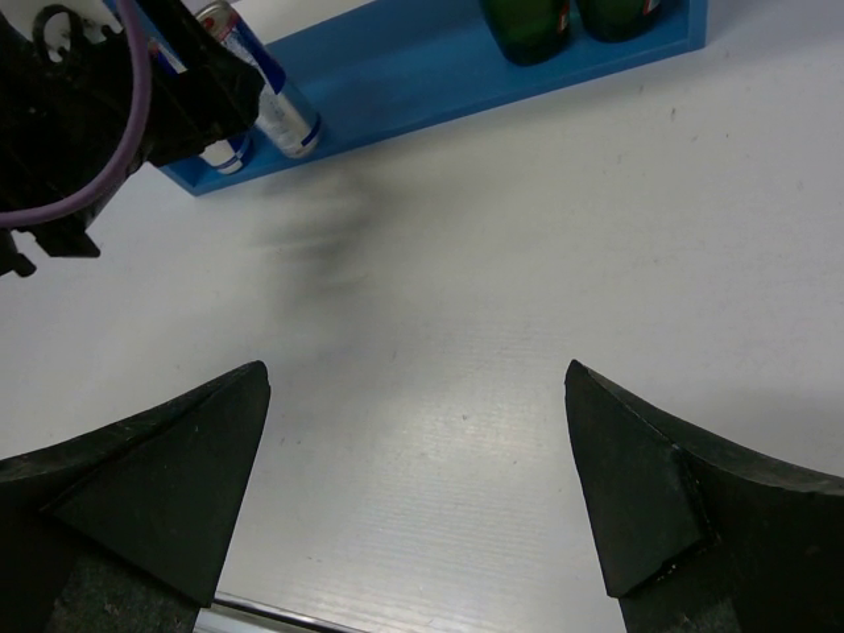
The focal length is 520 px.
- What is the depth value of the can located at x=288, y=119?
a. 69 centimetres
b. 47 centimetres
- b
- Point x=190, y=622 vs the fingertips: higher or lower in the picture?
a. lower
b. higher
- a
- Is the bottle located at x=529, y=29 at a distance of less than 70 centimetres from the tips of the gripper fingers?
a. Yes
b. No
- a
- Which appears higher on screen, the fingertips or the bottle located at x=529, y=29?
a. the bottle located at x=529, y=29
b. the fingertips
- a
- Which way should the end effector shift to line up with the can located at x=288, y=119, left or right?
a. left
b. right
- a
